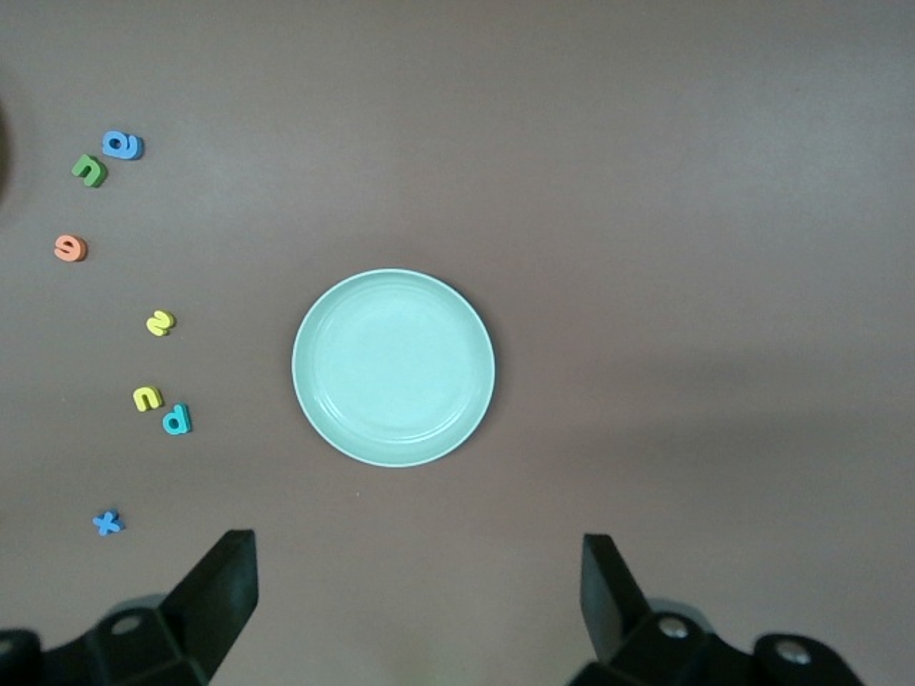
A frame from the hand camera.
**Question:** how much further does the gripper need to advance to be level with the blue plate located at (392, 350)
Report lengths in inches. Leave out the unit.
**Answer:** 15.6

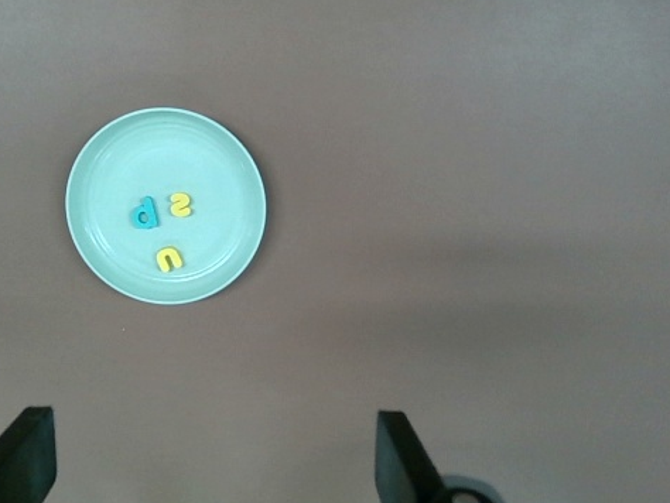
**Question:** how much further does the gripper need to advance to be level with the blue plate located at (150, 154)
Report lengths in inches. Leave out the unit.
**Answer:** 15.7

